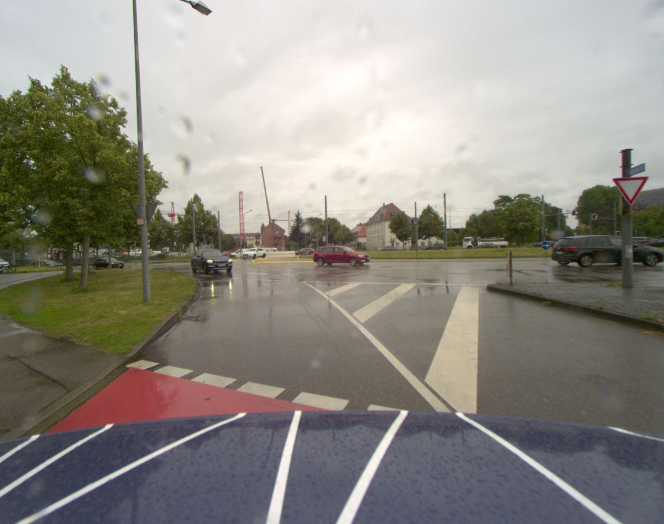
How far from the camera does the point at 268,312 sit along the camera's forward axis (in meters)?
8.31

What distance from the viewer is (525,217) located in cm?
7568

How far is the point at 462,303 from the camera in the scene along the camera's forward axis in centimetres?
883

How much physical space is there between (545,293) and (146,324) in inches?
401

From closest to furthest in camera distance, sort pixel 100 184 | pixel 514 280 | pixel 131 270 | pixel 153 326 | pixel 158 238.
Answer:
pixel 153 326
pixel 514 280
pixel 100 184
pixel 131 270
pixel 158 238

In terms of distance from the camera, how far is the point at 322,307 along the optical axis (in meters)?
8.78

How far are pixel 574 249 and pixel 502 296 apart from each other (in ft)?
35.2

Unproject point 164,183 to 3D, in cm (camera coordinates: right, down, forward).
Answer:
(-784, -363, 1373)

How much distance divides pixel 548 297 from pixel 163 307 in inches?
404

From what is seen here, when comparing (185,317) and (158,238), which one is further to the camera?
(158,238)

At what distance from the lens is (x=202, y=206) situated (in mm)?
68465

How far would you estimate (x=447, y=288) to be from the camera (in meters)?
11.7

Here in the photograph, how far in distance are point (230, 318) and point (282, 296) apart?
10.5 ft

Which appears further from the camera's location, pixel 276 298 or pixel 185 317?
pixel 276 298

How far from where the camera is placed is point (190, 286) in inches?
516

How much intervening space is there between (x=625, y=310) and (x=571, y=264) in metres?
11.5

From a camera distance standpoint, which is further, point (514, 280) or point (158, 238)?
point (158, 238)

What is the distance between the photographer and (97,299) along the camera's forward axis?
10.8 m

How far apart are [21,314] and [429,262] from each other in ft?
74.1

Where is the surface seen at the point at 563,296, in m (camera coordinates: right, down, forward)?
(5.90, 0.87, 8.90)

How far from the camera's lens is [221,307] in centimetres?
913

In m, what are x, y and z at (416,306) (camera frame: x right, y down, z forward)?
(2.16, 1.18, 8.67)

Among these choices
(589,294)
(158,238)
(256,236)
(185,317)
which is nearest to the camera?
(185,317)
